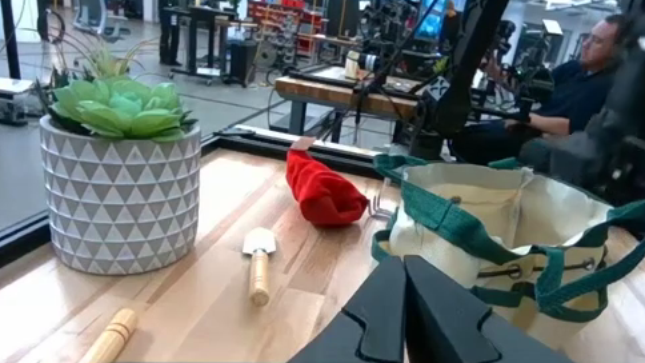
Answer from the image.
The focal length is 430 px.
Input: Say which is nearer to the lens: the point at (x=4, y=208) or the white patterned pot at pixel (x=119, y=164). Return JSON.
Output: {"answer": "white patterned pot at pixel (x=119, y=164)"}
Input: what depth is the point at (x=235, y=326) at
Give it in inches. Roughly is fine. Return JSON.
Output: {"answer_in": 14}
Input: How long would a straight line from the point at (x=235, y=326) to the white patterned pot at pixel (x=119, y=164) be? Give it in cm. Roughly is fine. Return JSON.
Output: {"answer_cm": 16}
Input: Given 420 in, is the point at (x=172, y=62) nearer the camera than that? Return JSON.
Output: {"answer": true}
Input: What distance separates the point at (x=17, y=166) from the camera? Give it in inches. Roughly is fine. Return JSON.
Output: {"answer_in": 109}
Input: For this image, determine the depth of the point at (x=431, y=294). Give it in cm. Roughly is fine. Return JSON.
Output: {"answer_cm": 8}
